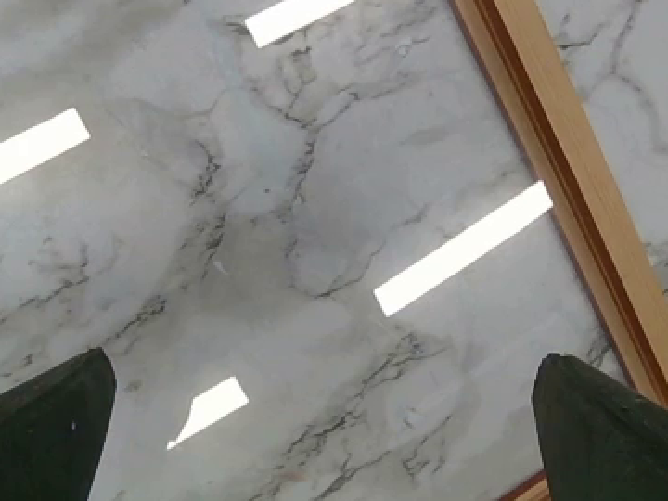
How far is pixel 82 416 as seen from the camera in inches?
5.39

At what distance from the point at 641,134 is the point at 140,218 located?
196mm

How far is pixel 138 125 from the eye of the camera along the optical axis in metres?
0.246

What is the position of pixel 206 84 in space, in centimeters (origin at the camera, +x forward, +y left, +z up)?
(24.9, 4.3, 5.6)

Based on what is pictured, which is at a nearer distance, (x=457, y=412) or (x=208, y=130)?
(x=208, y=130)

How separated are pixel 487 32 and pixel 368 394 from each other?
14.1cm

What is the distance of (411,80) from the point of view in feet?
0.871

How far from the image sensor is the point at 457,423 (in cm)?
28.3

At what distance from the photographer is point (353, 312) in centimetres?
26.9

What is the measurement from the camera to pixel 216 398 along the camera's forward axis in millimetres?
260

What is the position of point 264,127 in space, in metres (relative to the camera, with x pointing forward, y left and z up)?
(0.255, 0.024, 0.042)

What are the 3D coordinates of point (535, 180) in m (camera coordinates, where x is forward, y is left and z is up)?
(0.280, -0.078, 0.027)

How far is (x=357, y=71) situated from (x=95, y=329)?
0.128 meters

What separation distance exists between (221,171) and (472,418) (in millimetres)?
136

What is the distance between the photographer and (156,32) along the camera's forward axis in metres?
0.244

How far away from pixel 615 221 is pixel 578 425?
0.548 feet

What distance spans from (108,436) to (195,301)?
0.056 m

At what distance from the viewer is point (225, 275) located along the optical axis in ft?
0.843

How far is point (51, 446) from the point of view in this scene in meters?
0.122

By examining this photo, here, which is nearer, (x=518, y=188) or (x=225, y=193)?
(x=225, y=193)
